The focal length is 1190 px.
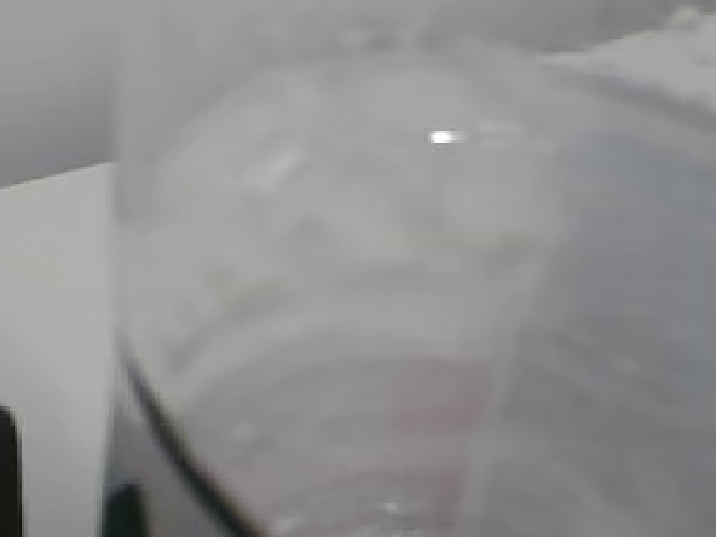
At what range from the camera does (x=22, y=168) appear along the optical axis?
32.1 cm

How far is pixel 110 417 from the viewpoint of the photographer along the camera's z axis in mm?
241

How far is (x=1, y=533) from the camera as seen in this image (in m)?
0.096

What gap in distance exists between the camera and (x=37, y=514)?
0.218 meters

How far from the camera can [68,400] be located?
0.244m

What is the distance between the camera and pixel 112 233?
0.297m

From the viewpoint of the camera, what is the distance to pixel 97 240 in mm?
291

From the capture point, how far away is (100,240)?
29.1cm

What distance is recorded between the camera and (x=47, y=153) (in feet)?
1.061
